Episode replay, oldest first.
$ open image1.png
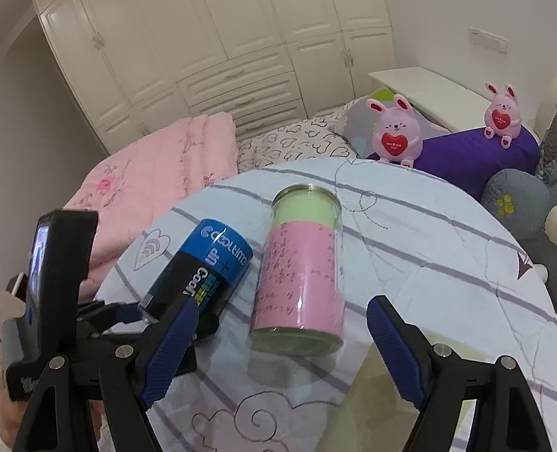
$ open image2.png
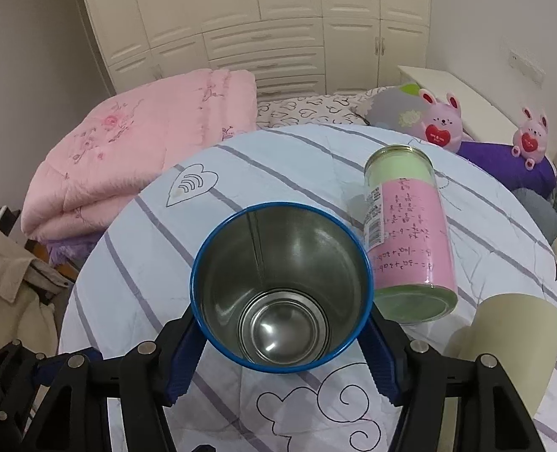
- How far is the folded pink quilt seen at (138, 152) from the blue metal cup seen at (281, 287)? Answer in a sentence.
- The straight-line distance between the folded pink quilt seen at (138, 152) and the blue metal cup seen at (281, 287) is 73.8 cm.
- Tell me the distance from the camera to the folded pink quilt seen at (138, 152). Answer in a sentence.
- From where the picture was taken, the folded pink quilt seen at (138, 152) is about 68.1 cm away.
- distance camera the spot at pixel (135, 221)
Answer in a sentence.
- From the lens, the spot at pixel (135, 221) is about 26.4 cm away.
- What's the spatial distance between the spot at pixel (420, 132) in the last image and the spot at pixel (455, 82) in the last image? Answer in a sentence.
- Measured point to point, the spot at pixel (420, 132) in the last image and the spot at pixel (455, 82) in the last image are 109.1 cm apart.
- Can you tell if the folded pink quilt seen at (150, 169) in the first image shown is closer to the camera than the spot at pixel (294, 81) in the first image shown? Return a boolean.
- true
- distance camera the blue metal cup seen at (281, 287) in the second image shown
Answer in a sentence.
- Looking through the camera, the blue metal cup seen at (281, 287) in the second image shown is about 13.1 cm away.
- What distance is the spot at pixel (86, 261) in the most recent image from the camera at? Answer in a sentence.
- The z-distance from the camera to the spot at pixel (86, 261) in the most recent image is 23.9 cm.
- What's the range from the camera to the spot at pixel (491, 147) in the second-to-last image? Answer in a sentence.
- The spot at pixel (491, 147) in the second-to-last image is at a depth of 46.5 cm.
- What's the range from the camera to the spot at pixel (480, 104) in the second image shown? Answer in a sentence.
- The spot at pixel (480, 104) in the second image shown appears at a camera distance of 87.7 cm.
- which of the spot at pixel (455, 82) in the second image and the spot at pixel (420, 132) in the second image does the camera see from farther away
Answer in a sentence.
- Seen from the camera, of the spot at pixel (455, 82) in the second image and the spot at pixel (420, 132) in the second image the further one is the spot at pixel (455, 82) in the second image.
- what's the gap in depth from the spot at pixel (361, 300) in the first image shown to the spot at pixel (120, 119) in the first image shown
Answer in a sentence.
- Along the optical axis, the spot at pixel (120, 119) in the first image shown is offset behind the spot at pixel (361, 300) in the first image shown by 138.9 cm.
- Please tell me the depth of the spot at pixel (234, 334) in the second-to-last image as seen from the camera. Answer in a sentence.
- By my estimate, the spot at pixel (234, 334) in the second-to-last image is 21.6 cm from the camera.
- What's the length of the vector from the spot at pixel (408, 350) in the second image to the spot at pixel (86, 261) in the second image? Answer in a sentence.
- The distance from the spot at pixel (408, 350) in the second image to the spot at pixel (86, 261) in the second image is 31.4 cm.
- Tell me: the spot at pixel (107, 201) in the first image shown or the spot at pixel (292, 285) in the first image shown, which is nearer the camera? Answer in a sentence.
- Between the spot at pixel (107, 201) in the first image shown and the spot at pixel (292, 285) in the first image shown, the lens is nearest to the spot at pixel (292, 285) in the first image shown.
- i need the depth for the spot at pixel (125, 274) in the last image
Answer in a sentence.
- Seen from the camera, the spot at pixel (125, 274) in the last image lies at a depth of 22.0 cm.
